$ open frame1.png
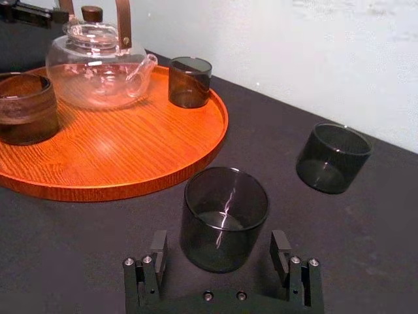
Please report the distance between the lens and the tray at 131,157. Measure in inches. 11.7 in
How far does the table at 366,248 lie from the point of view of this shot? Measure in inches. 9.6 in
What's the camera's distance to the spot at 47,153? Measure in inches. 11.2 in
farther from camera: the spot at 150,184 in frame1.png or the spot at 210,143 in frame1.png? The spot at 210,143 in frame1.png
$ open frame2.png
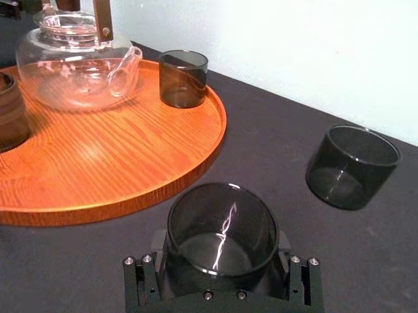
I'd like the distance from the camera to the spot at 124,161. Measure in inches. 10.4 in
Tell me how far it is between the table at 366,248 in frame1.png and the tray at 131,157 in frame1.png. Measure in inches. 10.3 in
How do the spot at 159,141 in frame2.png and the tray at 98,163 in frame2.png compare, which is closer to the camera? The tray at 98,163 in frame2.png
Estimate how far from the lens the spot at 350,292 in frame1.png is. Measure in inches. 8.1 in
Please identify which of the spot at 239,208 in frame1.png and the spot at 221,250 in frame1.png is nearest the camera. The spot at 221,250 in frame1.png
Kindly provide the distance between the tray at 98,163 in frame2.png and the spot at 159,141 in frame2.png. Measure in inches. 2.8 in
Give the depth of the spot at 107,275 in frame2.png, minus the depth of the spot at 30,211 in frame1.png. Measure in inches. -2.0 in
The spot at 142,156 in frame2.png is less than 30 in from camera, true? Yes
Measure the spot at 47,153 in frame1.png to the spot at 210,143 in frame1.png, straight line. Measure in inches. 7.4 in
